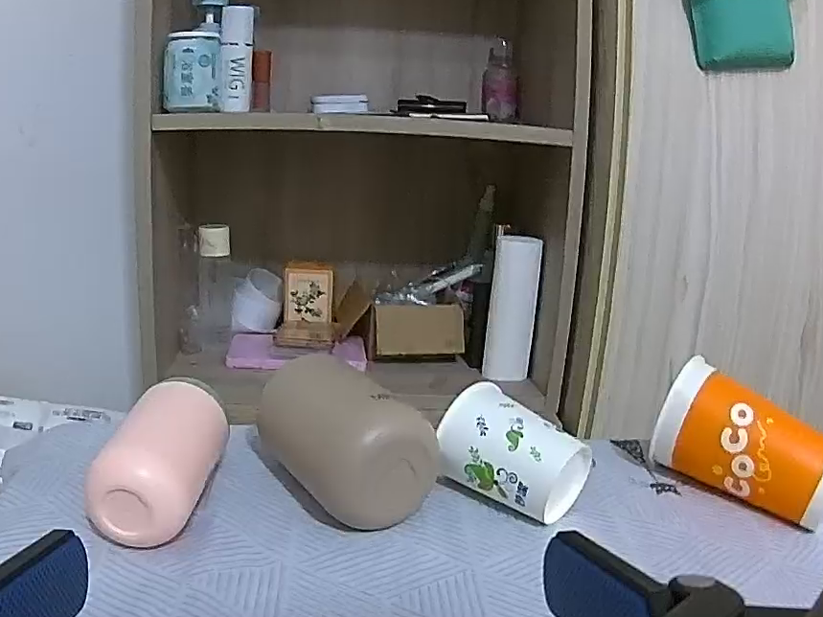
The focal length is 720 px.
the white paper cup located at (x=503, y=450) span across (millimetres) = 60
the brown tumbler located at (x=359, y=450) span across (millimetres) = 71
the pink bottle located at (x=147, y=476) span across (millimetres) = 58
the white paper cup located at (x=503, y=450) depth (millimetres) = 413
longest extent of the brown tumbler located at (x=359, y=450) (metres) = 0.122
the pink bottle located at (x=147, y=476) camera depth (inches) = 14.2
